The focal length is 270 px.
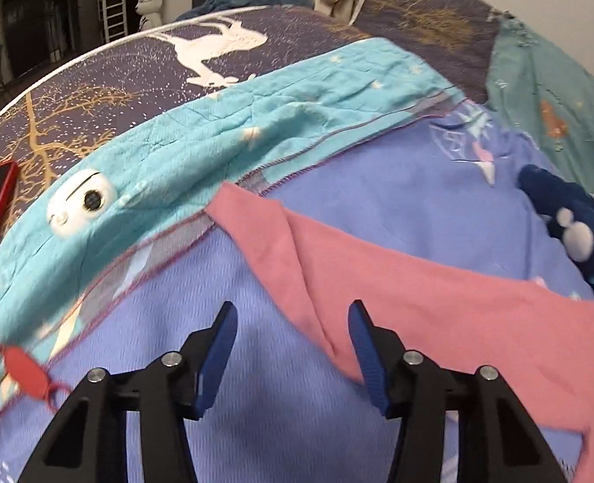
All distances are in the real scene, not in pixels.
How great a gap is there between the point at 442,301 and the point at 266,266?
0.423 ft

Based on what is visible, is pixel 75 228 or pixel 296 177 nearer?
pixel 75 228

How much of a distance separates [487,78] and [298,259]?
95.1 centimetres

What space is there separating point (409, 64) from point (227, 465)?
1.942 feet

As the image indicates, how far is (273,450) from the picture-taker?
108 mm

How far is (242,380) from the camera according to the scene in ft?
0.42

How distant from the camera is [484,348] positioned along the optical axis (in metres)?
0.15

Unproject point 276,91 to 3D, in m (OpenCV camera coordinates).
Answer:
(-0.023, -0.175, 0.280)

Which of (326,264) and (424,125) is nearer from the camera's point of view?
(326,264)

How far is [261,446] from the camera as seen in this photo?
0.11m

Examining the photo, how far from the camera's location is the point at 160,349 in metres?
0.12

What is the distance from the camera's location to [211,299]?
0.484 feet

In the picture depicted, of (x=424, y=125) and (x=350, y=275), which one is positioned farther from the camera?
(x=424, y=125)

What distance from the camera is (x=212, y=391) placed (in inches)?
2.82

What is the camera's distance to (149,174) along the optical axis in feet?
0.51

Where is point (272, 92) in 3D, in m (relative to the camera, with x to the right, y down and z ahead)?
(-0.028, -0.172, 0.276)

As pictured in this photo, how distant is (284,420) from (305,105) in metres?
0.29
